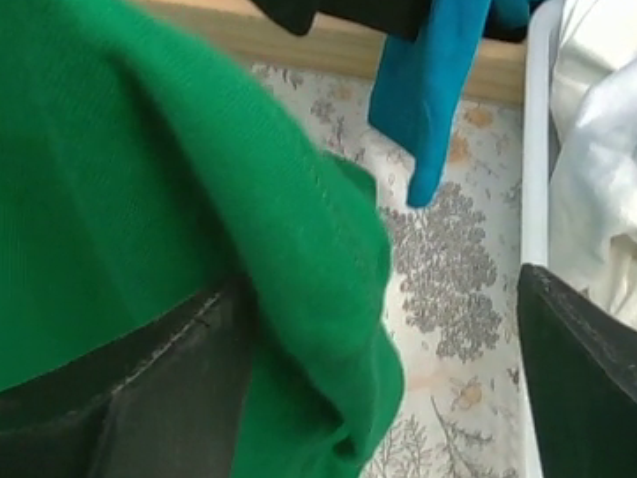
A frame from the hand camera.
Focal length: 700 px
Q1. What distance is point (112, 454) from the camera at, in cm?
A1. Close to 7.6 cm.

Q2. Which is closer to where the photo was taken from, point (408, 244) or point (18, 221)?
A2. Looks like point (18, 221).

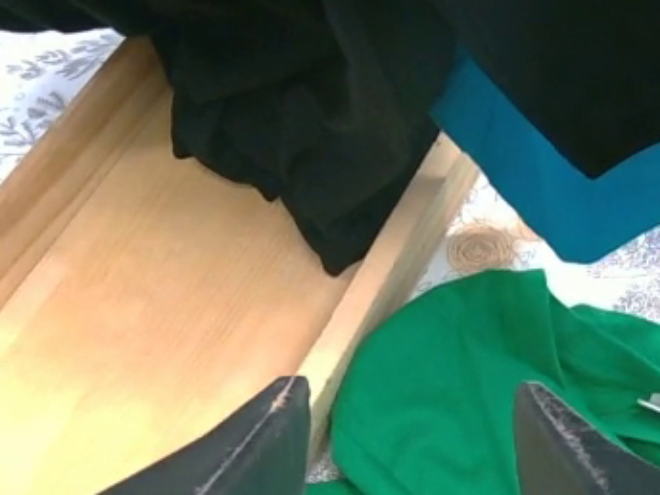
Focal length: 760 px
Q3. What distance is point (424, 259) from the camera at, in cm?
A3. Close to 43.2 cm.

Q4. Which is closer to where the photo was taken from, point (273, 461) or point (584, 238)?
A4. Looks like point (273, 461).

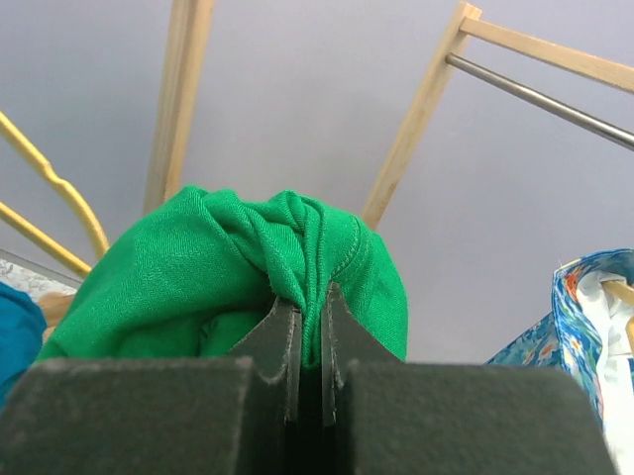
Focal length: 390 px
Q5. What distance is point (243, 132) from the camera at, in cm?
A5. Close to 54.3 cm.

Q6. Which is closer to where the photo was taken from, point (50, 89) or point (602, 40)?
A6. Looks like point (602, 40).

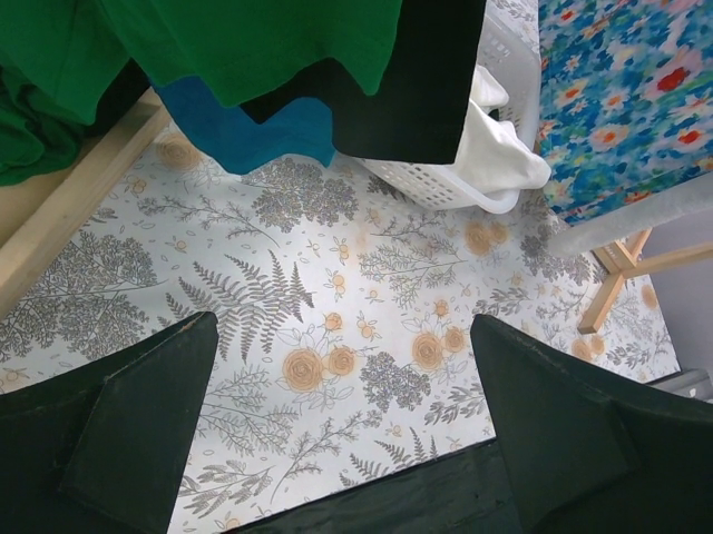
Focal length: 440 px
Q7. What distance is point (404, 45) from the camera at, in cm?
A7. Close to 18.4 cm.

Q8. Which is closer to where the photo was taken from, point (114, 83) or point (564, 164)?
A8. Looks like point (114, 83).

